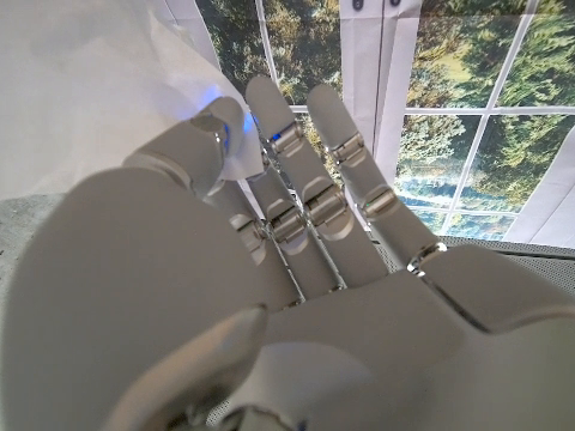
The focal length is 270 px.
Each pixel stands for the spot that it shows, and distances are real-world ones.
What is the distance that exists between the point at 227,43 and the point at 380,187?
0.45 m

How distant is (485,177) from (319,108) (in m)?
0.48

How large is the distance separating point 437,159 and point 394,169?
7.4cm

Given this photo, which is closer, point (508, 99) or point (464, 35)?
point (464, 35)

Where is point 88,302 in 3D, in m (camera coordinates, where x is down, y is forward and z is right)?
(0.013, 0.044, -0.032)

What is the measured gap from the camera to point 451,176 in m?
0.48

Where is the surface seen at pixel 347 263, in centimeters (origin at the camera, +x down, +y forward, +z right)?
(1.8, 10.7, 2.5)

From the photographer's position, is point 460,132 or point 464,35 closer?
point 464,35

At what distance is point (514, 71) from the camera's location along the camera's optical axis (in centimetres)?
34.7

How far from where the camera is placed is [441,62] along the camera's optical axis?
1.200ft

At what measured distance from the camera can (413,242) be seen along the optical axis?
0.337 ft

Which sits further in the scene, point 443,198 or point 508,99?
point 443,198

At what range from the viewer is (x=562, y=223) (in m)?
0.49

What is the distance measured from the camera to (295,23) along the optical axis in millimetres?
390

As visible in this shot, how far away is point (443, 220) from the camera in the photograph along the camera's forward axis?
55.9 cm

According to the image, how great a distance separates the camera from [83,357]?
0.133 feet

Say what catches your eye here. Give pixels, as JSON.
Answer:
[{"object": "paper", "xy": [49, 95]}]

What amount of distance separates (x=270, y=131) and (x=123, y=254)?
0.08m
